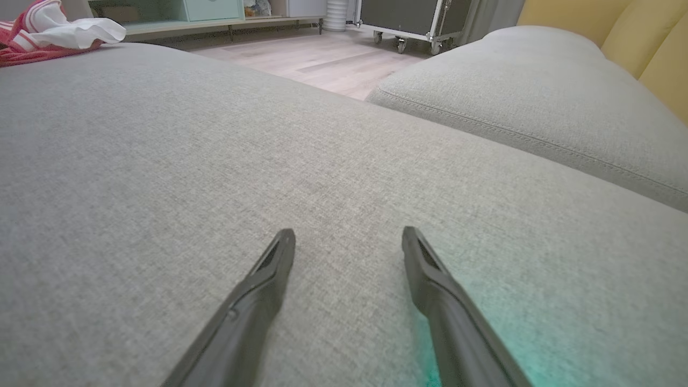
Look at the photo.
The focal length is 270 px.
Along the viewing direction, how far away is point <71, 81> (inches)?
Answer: 9.2
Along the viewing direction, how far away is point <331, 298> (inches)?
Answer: 3.6
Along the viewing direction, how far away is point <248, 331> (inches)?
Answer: 2.7
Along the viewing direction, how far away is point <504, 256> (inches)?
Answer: 4.6
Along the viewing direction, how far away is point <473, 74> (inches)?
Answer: 18.3
